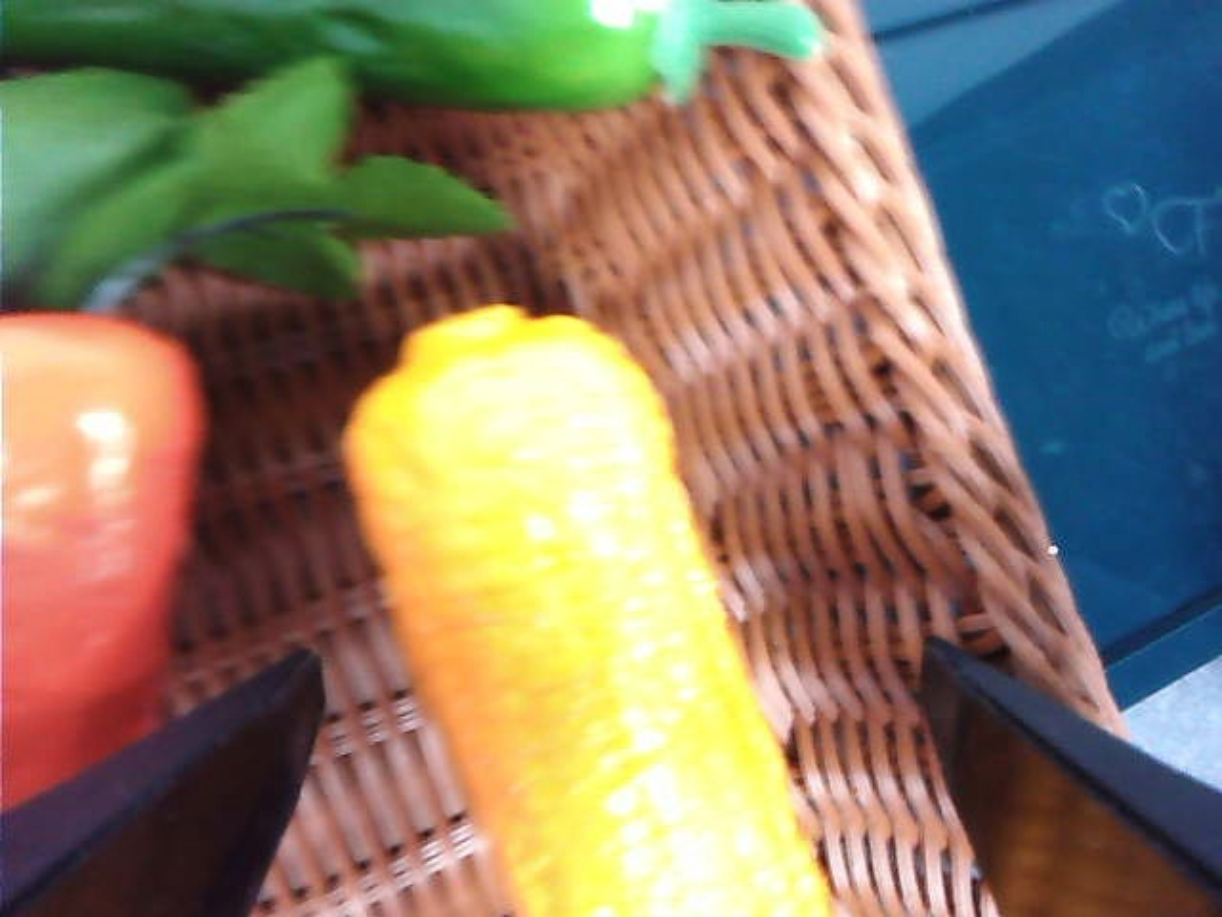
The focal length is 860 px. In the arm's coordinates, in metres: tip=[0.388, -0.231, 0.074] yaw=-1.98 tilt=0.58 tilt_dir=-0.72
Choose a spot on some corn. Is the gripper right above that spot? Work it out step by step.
Corn: pixel (573, 631)
Going straight down, the gripper lands at: (632, 667)
Gap right in the picture ~ -0.010 m
Gap up in the picture ~ 0.005 m
Picture right, in the arm's axes = (cos(yaw), sin(yaw)) = (cos(-1.98), sin(-1.98)) = (-0.398, -0.917)
Picture up, in the arm's axes = (-sin(yaw), cos(yaw)) = (0.917, -0.398)
Move = gap right * picture right + gap up * picture up = -0.010 * (-0.398, -0.917) + 0.005 * (0.917, -0.398) = (0.009, 0.007) m
Target = tip + move = (0.388, -0.231) + (0.009, 0.007) = (0.397, -0.224) m
Length of the move = sqrt(0.009**2 + 0.007**2) = 0.011 m
Lined up (within 0.02 m)? 0.011 < 0.02, so yes
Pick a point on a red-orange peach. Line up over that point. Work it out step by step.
Red-orange peach: pixel (86, 535)
Going straight down, the gripper lands at: (632, 667)
Gap right in the picture ~ -0.071 m
Gap up in the picture ~ 0.018 m
Picture right, in the arm's axes = (cos(yaw), sin(yaw)) = (cos(-1.98), sin(-1.98)) = (-0.398, -0.917)
Picture up, in the arm's axes = (-sin(yaw), cos(yaw)) = (0.917, -0.398)
Move = gap right * picture right + gap up * picture up = -0.071 * (-0.398, -0.917) + 0.018 * (0.917, -0.398) = (0.045, 0.058) m
Target = tip + move = (0.388, -0.231) + (0.045, 0.058) = (0.433, -0.173) m
Length of the move = sqrt(0.045**2 + 0.058**2) = 0.073 m
Lined up before the move (within 0.02 m)? 0.073 >= 0.02, so no
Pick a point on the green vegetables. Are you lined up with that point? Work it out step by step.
Green vegetables: pixel (289, 213)
Going straight down, the gripper lands at: (632, 667)
Gap right in the picture ~ -0.051 m
Gap up in the picture ~ 0.066 m
Picture right, in the arm's axes = (cos(yaw), sin(yaw)) = (cos(-1.98), sin(-1.98)) = (-0.398, -0.917)
Picture up, in the arm's axes = (-sin(yaw), cos(yaw)) = (0.917, -0.398)
Move = gap right * picture right + gap up * picture up = -0.051 * (-0.398, -0.917) + 0.066 * (0.917, -0.398) = (0.081, 0.020) m
Target = tip + move = (0.388, -0.231) + (0.081, 0.020) = (0.469, -0.211) m
Length of the move = sqrt(0.081**2 + 0.020**2) = 0.083 m
Lined up (within 0.02 m)? 0.083 >= 0.02, so no
